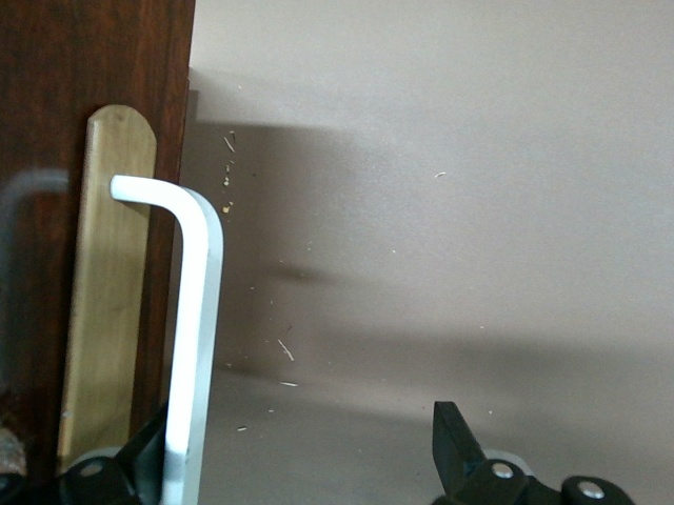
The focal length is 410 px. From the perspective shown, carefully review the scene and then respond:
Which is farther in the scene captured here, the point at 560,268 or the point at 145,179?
the point at 560,268

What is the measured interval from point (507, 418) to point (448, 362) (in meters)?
0.049

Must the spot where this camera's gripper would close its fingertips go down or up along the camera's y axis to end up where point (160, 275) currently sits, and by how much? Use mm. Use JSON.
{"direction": "up", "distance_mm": 56}

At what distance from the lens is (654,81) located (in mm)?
234

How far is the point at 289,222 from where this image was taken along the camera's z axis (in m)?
0.273

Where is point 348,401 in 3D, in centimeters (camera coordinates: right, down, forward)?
(0.5, 9.6, 27.0)

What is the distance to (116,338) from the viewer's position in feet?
0.419

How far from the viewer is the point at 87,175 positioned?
11.3 centimetres

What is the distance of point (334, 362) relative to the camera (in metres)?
0.271

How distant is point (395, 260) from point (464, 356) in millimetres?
74

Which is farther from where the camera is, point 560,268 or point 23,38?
point 560,268

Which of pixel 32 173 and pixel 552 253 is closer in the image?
pixel 32 173

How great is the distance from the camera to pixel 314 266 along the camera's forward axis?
0.271 meters

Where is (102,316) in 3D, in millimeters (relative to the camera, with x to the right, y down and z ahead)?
(-71, 18, 122)

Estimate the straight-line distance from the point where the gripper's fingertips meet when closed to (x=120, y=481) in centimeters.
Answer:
7.8

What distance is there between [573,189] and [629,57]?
0.081 meters

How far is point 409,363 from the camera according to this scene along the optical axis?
0.263 m

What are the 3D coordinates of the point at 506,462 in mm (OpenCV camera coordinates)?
(43, 54, 106)

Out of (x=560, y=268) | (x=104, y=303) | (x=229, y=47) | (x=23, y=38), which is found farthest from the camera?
(x=229, y=47)

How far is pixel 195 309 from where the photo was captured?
111 mm

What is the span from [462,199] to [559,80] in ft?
0.295

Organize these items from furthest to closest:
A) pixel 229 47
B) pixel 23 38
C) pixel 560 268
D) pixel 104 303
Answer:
pixel 229 47 → pixel 560 268 → pixel 104 303 → pixel 23 38

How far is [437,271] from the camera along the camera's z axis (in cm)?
25.8

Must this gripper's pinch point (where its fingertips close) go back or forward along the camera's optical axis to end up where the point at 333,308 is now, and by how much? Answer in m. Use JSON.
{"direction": "forward", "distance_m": 0.106}

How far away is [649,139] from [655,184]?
1.05 inches

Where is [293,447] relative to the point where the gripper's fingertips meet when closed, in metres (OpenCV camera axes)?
(-0.022, 0.068, 0.113)

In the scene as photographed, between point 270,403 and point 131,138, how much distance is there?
0.681 ft
